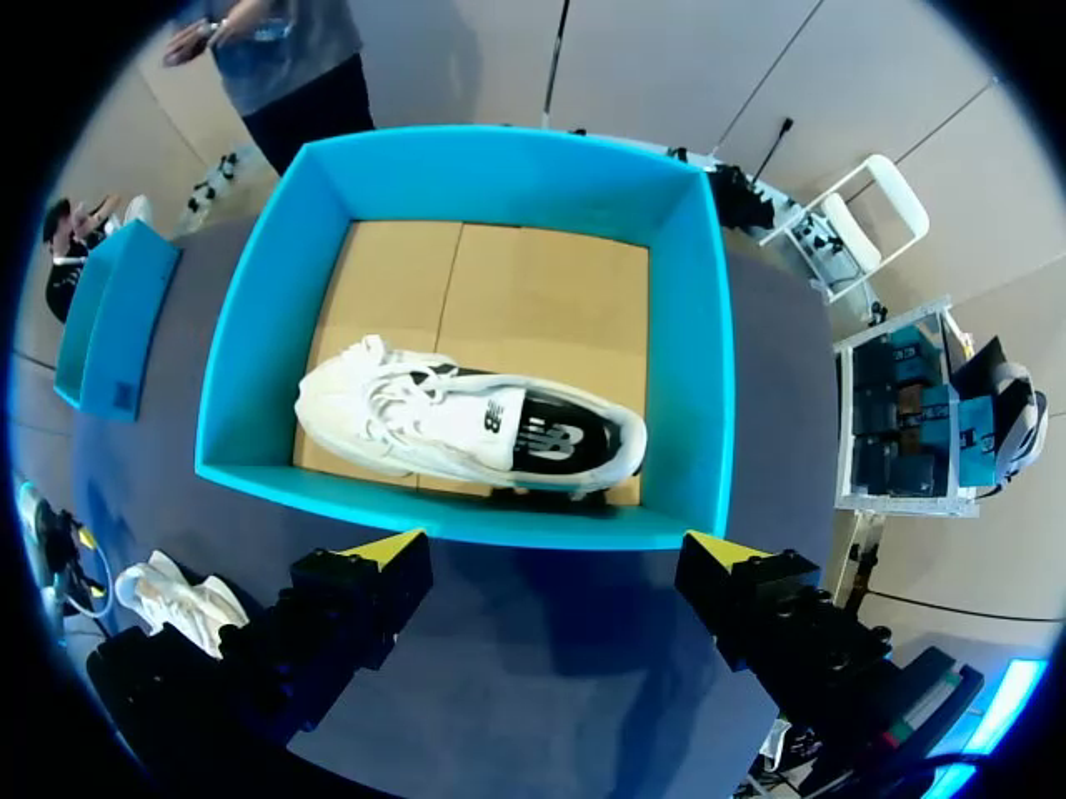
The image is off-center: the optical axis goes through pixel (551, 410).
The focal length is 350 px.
Express the location of the white tongue relative to the camera as a 3D vector in inches, with the axes being x right, y down, z forward. Answer: [-2.1, 0.4, 8.6]
x, y, z in inches of the shoebox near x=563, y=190 relative to the camera (x right, y down, z forward)? Answer: [0.3, -8.2, 11.3]
Please provide the camera-relative position of the shoe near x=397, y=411 as an (x, y, z) triple in inches, using the convention x right, y down, z forward. Answer: [-4.3, 0.1, 8.9]
